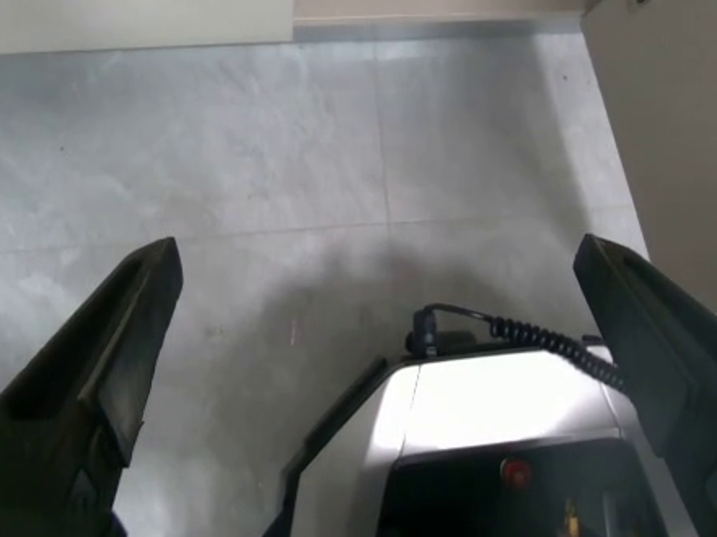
How far away does pixel (x=93, y=199) sit from the point where this was shot? 0.678 meters or so.
Report the depth value at pixel (x=458, y=396). Roughly 0.508 meters.
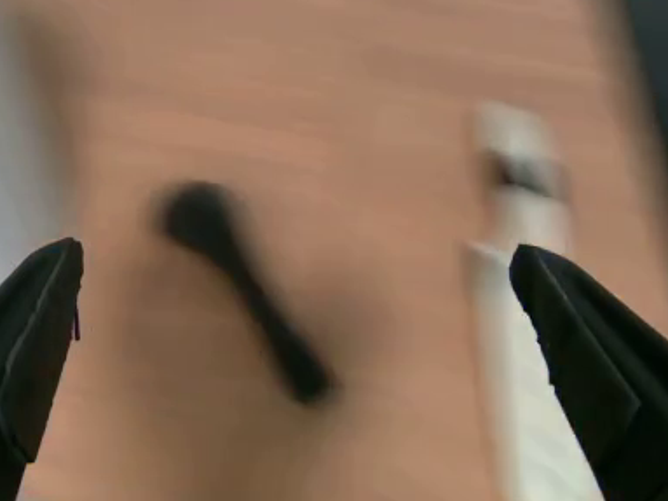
How far away does pixel (x=63, y=126) sit from the point where this was shot? 0.335 meters or so.
Report the depth value at pixel (x=227, y=383). Roughly 0.250 meters.
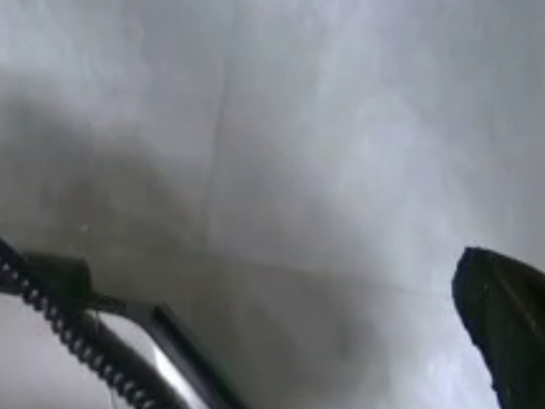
How far away does pixel (x=157, y=21) sit from the point where this was shot? 0.700 meters or so.
Report the depth value at pixel (x=321, y=97). Roughly 0.700 meters.
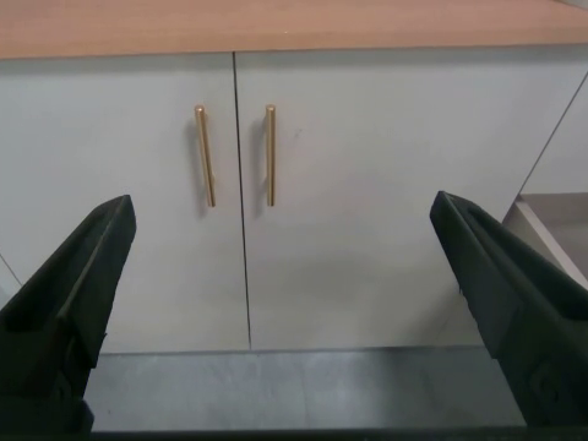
How far away does pixel (x=565, y=173) sit from the point where this was shot? 0.564 meters or so.
Report the depth value at pixel (x=148, y=257). Roughly 0.602 meters.
